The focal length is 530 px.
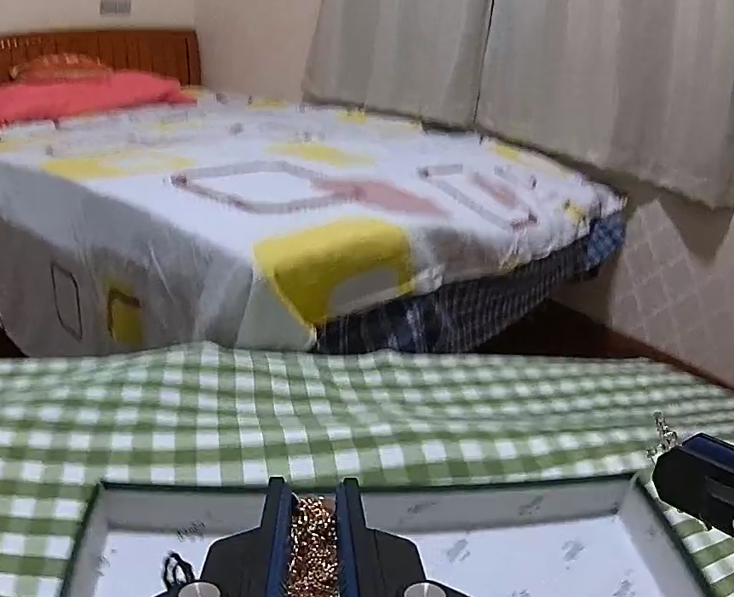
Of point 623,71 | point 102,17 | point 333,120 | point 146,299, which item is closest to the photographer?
point 146,299

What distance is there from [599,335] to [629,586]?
1.555m

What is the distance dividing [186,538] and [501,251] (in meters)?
0.708

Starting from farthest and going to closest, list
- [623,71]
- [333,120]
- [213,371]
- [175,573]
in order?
[333,120], [623,71], [213,371], [175,573]

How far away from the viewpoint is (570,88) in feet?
4.800

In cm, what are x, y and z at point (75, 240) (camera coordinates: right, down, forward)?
(-39.0, -8.9, 63.3)

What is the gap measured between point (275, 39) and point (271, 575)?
8.291 feet

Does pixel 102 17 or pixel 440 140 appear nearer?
pixel 440 140

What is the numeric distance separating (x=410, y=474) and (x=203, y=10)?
2832 mm

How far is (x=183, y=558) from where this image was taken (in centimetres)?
23.5

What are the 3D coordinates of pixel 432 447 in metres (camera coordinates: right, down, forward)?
(0.044, 0.096, 0.332)

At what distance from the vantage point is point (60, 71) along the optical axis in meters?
1.668

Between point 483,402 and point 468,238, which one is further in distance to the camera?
point 468,238

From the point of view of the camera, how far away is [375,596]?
0.234 feet

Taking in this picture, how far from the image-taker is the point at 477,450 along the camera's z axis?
0.341 meters

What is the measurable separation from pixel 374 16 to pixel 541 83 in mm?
702

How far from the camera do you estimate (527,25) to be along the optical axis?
1.500 m

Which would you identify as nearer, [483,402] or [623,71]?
[483,402]

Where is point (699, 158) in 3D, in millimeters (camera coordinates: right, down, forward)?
(986, -440, 1293)

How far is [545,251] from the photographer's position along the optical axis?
3.374 ft

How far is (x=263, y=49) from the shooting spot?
2.285 metres

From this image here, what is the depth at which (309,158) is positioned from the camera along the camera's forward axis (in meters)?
0.939

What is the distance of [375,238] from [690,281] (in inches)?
53.78
